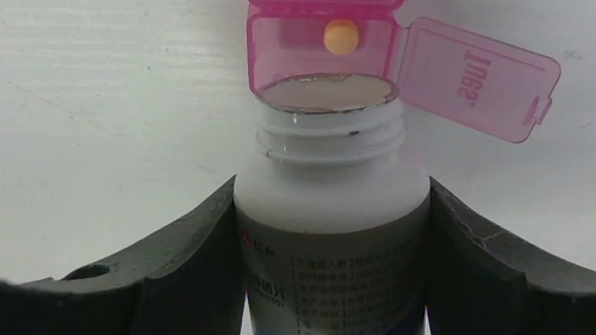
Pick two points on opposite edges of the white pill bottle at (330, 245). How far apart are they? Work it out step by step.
Physical size ≈ 4.4 cm
Edge pixels: (241, 245), (424, 245)
Size in pixels = 424 - 241 = 183 px
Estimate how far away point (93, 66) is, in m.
0.141
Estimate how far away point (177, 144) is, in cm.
16.8
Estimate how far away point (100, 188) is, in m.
0.180
